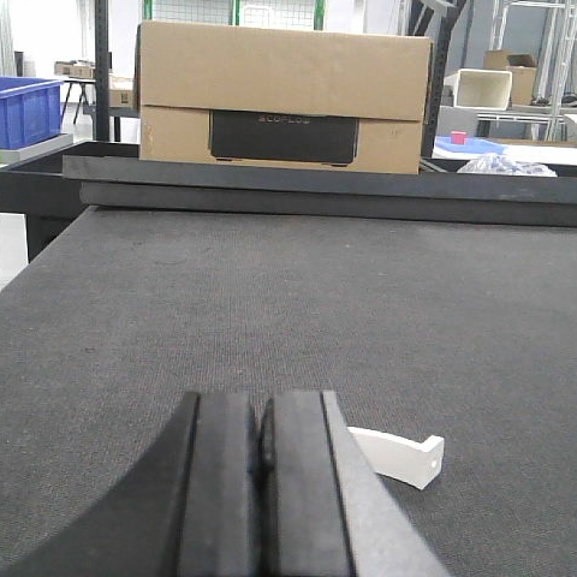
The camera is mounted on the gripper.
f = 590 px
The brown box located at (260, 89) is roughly 22 centimeters across.
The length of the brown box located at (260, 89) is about 46 centimeters.
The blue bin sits 159 centimeters from the camera.
